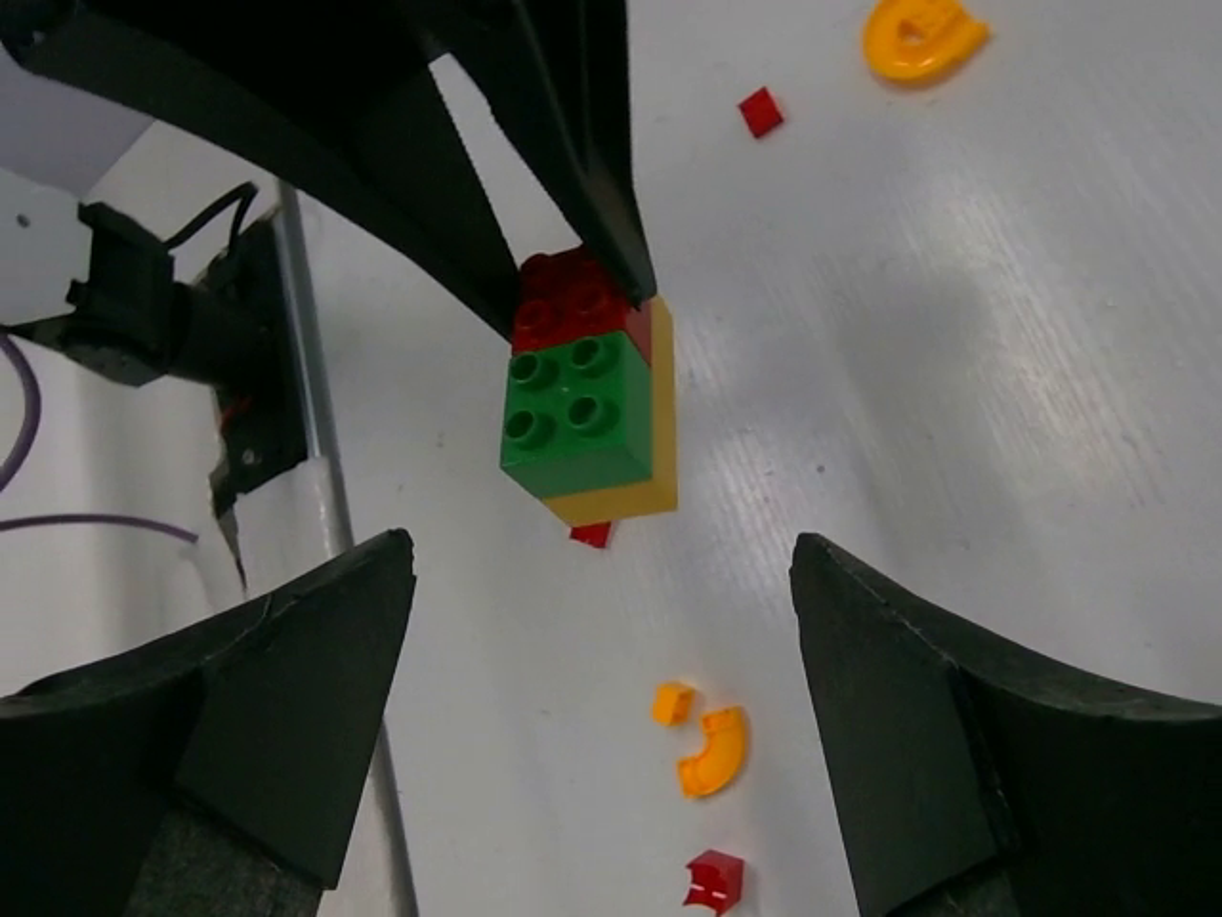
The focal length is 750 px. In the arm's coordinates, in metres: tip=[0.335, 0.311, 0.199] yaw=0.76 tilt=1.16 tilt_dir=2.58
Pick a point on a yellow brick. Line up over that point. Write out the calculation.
Yellow brick: pixel (646, 497)
Going straight down, the gripper lands at: (844, 585)
Offset right in the picture: about -0.007 m
Offset up in the picture: about 0.014 m
Picture right, in the arm's axes = (cos(yaw), sin(yaw)) = (cos(0.76), sin(0.76)) = (0.725, 0.689)
Picture up, in the arm's axes = (-sin(yaw), cos(yaw)) = (-0.689, 0.725)
Move = offset right * picture right + offset up * picture up = -0.007 * (0.725, 0.689) + 0.014 * (-0.689, 0.725) = (-0.015, 0.005) m
Target = tip + move = (0.335, 0.311) + (-0.015, 0.005) = (0.320, 0.316) m
Distance to move = sqrt((-0.015)^2 + 0.005^2) = 0.016 m
Lined up before moving (within 0.02 m)? 0.016 < 0.02, so yes
